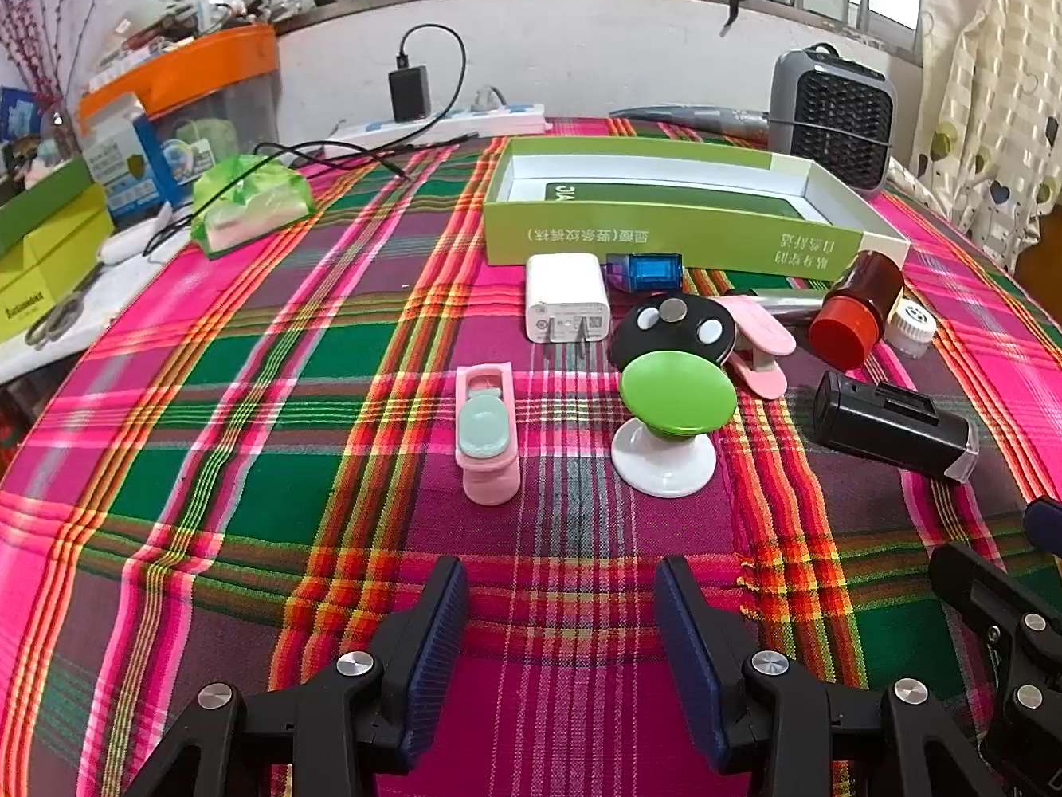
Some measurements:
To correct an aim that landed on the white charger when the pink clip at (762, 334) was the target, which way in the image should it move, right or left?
right

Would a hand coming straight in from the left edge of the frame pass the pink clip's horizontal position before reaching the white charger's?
no

